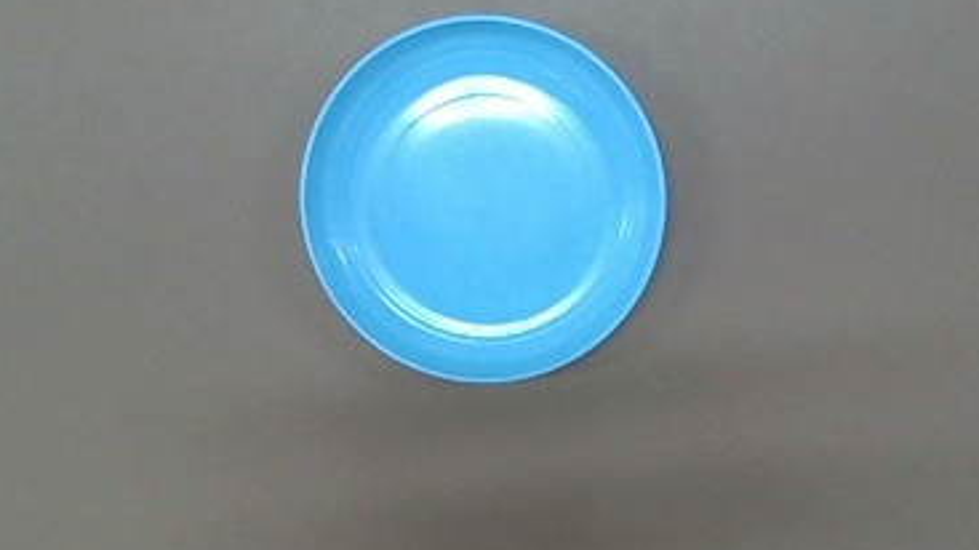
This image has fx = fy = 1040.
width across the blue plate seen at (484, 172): 19.7 cm
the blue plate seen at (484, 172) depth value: 57.1 cm
